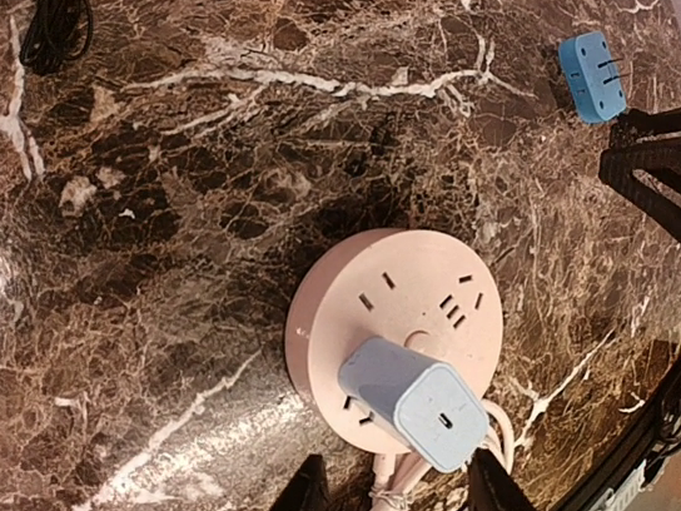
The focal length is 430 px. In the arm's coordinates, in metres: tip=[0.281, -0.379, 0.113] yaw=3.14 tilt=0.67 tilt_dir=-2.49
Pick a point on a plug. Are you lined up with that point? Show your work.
Plug: pixel (419, 402)
Going straight down, the gripper lands at: (287, 375)
Offset right in the image ≈ 0.025 m
Offset up in the image ≈ 0.003 m
Image right, in the arm's axes = (cos(yaw), sin(yaw)) = (cos(3.14), sin(3.14)) = (-1.000, 0.002)
Image up, in the arm's axes = (-sin(yaw), cos(yaw)) = (-0.002, -1.000)
Move = offset right * image right + offset up * image up = 0.025 * (-1.000, 0.002) + 0.003 * (-0.002, -1.000) = (-0.025, -0.003) m
Goal = tip + move = (0.281, -0.379) + (-0.025, -0.003) = (0.256, -0.382) m
Distance to move = sqrt((-0.025)^2 + (-0.003)^2) = 0.025 m
Lined up (within 0.02 m)? 0.025 >= 0.02, so no
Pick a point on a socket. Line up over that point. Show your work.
Socket: pixel (413, 317)
Going straight down, the gripper lands at: (287, 375)
Offset right in the image ≈ 0.051 m
Offset up in the image ≈ 0.021 m
Image right, in the arm's axes = (cos(yaw), sin(yaw)) = (cos(3.14), sin(3.14)) = (-1.000, 0.002)
Image up, in the arm's axes = (-sin(yaw), cos(yaw)) = (-0.002, -1.000)
Move = offset right * image right + offset up * image up = 0.051 * (-1.000, 0.002) + 0.021 * (-0.002, -1.000) = (-0.051, -0.021) m
Goal = tip + move = (0.281, -0.379) + (-0.051, -0.021) = (0.230, -0.400) m
Distance to move = sqrt((-0.051)^2 + (-0.021)^2) = 0.055 m
Lined up to begin with (within 0.02 m)? 0.055 >= 0.02, so no
